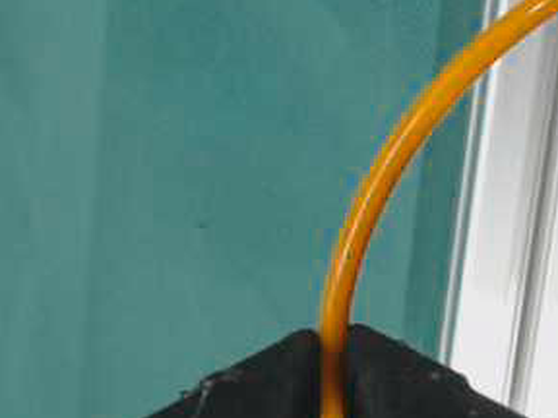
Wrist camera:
distance from the surface at (475,221) to the surface at (413,202) is roughly 3.2 centimeters
Looking through the camera, the surface at (475,221) is about 28.8 centimeters away.
From the surface at (303,198) to the surface at (301,35) it is 4.1 centimeters.
The estimated distance from the surface at (107,415) to the surface at (535,209) is 12.9 centimeters.
